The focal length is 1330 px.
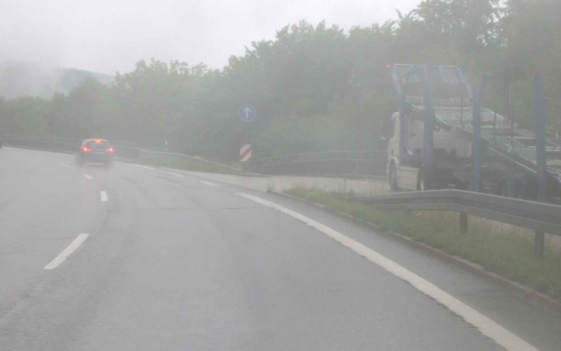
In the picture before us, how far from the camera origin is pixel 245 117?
195 feet

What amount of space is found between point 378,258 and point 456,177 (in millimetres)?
21067

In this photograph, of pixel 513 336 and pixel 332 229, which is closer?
pixel 513 336

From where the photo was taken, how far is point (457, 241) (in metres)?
17.5

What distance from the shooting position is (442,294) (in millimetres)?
13152

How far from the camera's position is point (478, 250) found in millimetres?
16198

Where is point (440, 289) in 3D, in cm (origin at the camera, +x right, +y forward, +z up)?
(163, 1360, -116)

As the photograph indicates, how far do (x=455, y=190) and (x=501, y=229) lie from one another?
1992 cm

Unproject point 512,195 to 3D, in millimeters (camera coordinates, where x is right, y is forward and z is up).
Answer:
(5541, 31769, -479)

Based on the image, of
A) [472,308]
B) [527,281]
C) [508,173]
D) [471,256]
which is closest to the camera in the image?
[472,308]

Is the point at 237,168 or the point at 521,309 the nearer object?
the point at 521,309

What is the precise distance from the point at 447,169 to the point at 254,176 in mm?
21306

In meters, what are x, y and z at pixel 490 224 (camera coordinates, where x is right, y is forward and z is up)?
(3.10, 19.71, -0.72)

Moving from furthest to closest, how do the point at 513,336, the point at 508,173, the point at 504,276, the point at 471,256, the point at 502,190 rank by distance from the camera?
the point at 508,173
the point at 502,190
the point at 471,256
the point at 504,276
the point at 513,336

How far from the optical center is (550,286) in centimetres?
1246

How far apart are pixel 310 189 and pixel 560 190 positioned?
7.98m

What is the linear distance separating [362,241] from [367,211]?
528cm

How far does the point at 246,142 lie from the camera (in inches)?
2344

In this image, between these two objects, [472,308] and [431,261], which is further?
[431,261]

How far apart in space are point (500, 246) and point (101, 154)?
182ft

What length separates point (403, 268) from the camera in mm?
15941

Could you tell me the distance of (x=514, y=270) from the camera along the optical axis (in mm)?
13996

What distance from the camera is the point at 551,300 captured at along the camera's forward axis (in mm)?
12119
